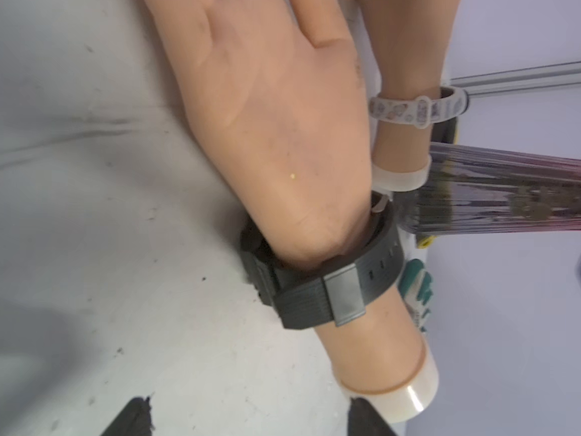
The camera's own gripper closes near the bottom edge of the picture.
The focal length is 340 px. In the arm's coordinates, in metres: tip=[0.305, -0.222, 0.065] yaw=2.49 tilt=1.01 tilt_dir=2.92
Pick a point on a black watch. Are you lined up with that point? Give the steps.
Black watch: at (326, 284)
Where the gripper would land if it went straight down: (140, 365)
Gap right in the picture ≈ 0.044 m
Gap up in the picture ≈ 0.027 m
Picture right, in the arm's axes = (cos(yaw), sin(yaw)) = (cos(2.49), sin(2.49)) = (-0.795, 0.606)
Picture up, in the arm's axes = (-sin(yaw), cos(yaw)) = (-0.606, -0.795)
Move = gap right × picture right + gap up × picture up = 0.044 × (-0.795, 0.606) + 0.027 × (-0.606, -0.795) = (-0.051, 0.005) m
Target = tip + move = (0.305, -0.222) + (-0.051, 0.005) = (0.254, -0.217) m
Distance to move = √((-0.051)² + 0.005²) = 0.051 m
Lined up (within 0.02 m)? 0.051 ≥ 0.02, so no
